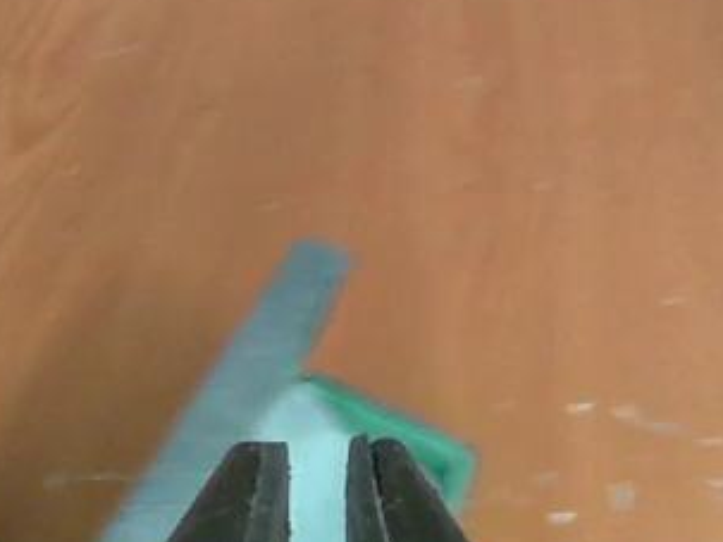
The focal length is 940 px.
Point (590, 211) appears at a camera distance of 42.3 centimeters.
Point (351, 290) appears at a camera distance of 37.1 centimeters.
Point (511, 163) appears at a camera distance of 43.6 centimeters.
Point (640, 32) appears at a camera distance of 52.5 centimeters.
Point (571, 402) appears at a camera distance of 35.6 centimeters.
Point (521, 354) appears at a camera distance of 36.6 centimeters.
